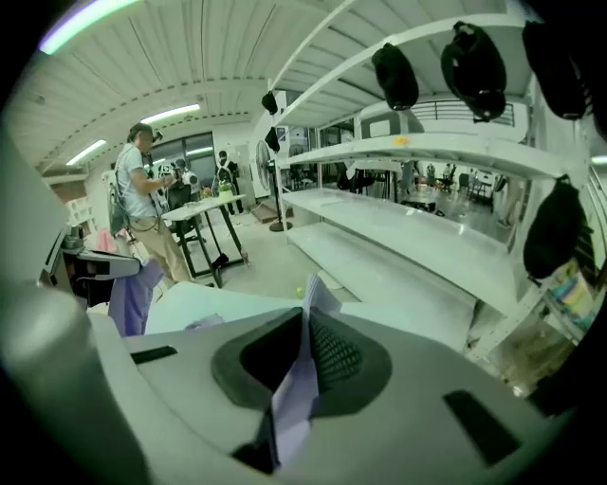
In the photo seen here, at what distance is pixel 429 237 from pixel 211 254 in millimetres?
2311

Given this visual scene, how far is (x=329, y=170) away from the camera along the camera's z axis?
5523 millimetres

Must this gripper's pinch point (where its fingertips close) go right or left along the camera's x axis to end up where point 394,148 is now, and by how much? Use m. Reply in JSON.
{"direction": "right", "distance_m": 0.339}

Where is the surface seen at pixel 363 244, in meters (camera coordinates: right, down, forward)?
(0.600, 0.057, 1.392)

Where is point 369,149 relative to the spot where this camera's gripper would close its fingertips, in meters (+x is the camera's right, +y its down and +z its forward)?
(0.281, -0.435, 0.412)

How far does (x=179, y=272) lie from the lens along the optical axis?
37.43 inches

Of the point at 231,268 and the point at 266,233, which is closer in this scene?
the point at 231,268

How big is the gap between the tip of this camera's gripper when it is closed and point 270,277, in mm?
1328

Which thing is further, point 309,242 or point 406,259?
point 309,242

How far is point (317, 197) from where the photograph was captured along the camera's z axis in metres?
1.321

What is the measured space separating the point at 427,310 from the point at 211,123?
17.898ft

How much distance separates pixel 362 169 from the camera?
1.811m

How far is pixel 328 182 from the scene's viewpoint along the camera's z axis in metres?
5.650

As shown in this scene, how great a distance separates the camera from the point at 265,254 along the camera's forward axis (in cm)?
173.9

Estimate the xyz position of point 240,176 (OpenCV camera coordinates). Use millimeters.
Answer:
(-1812, -1777, 3679)

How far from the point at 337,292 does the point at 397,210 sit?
762 mm

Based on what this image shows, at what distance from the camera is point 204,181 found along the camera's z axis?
12.097 feet

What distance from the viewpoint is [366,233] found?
69.3 centimetres

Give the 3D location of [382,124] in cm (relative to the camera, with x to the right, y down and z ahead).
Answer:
(39.8, -58.5, 56.0)

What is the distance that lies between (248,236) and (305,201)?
1458 mm

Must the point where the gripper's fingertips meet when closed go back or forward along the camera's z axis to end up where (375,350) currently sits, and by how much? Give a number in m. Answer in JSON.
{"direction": "back", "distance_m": 0.049}

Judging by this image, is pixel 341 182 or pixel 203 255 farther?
pixel 341 182

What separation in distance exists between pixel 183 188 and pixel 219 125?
291.1 cm

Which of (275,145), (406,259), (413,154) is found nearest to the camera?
(413,154)

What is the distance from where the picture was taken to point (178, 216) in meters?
0.819

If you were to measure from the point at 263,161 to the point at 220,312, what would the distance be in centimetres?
216.8

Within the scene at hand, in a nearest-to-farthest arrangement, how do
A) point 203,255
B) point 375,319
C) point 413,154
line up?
point 375,319 → point 413,154 → point 203,255
